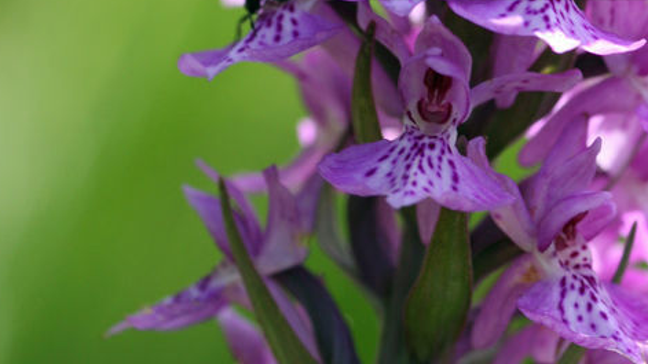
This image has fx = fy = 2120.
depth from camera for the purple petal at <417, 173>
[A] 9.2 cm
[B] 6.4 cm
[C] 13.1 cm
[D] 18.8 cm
C
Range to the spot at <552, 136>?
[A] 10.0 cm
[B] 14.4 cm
B
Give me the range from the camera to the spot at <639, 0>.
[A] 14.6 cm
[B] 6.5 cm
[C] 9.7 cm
A
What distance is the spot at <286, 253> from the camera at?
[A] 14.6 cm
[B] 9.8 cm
A
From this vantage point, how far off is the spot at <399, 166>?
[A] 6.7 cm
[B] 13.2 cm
B
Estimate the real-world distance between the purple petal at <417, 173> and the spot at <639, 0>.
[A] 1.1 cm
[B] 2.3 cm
B
